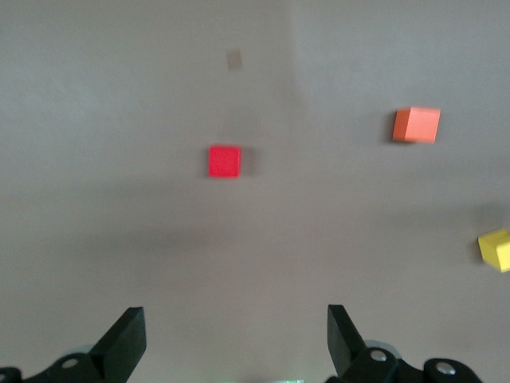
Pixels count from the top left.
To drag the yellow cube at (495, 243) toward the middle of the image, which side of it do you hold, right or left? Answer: Left.
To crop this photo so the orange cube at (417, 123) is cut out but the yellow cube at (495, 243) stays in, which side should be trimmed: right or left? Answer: Left.
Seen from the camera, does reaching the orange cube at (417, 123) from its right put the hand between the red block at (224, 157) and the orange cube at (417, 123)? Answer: No.
